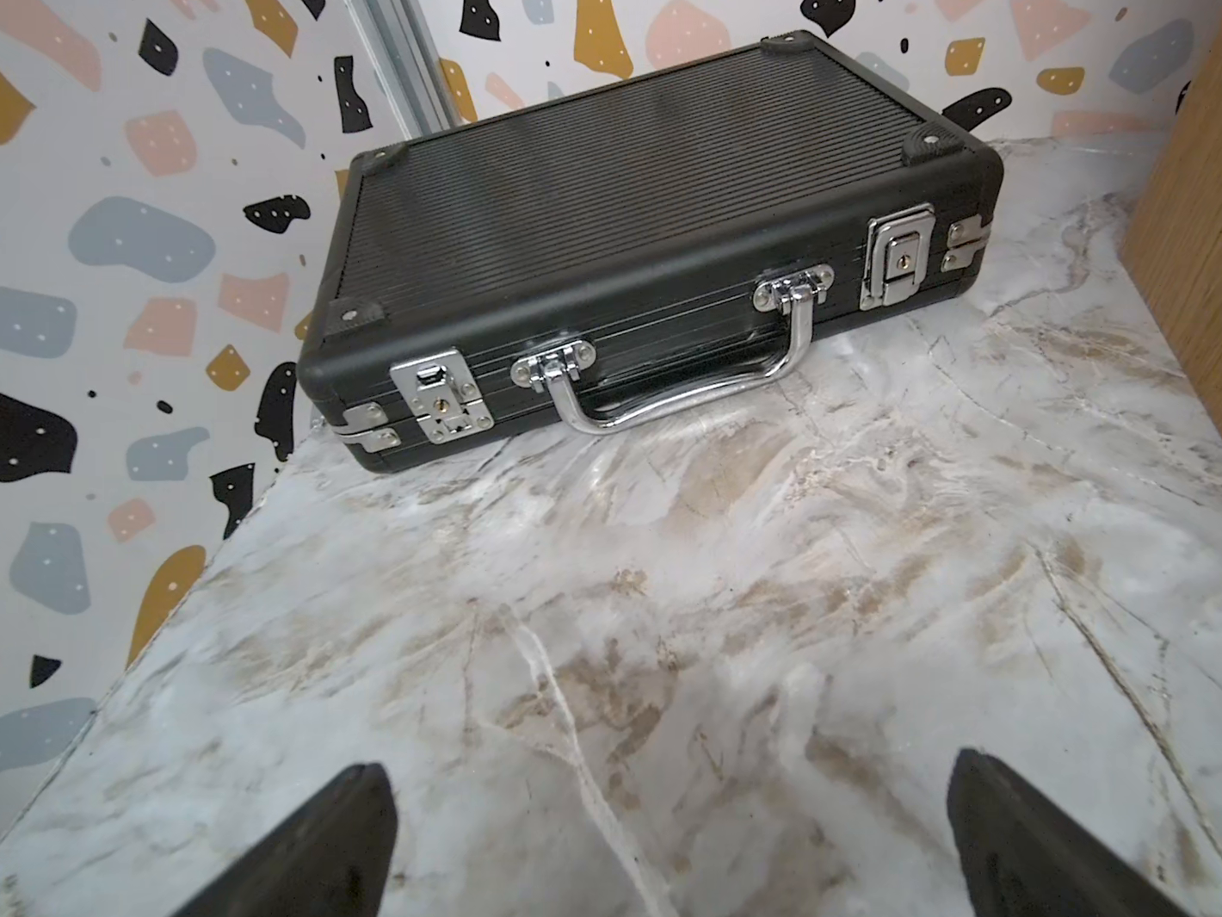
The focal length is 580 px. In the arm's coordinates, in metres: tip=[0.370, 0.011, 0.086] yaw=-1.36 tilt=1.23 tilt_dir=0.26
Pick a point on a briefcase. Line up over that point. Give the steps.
Briefcase: at (599, 258)
Where the gripper would land: (714, 883)
Offset right in the image: about -0.030 m
Offset up in the image: about 0.185 m
Image right, in the arm's axes = (cos(yaw), sin(yaw)) = (cos(-1.36), sin(-1.36)) = (0.209, -0.978)
Image up, in the arm's axes = (-sin(yaw), cos(yaw)) = (0.978, 0.209)
Move = offset right * image right + offset up * image up = -0.030 * (0.209, -0.978) + 0.185 * (0.978, 0.209) = (0.175, 0.068) m
New position = tip + move = (0.370, 0.011) + (0.175, 0.068) = (0.545, 0.079) m
Length of the move = sqrt(0.175^2 + 0.068^2) = 0.188 m
Lined up to begin with (within 0.02 m)? 0.188 >= 0.02, so no
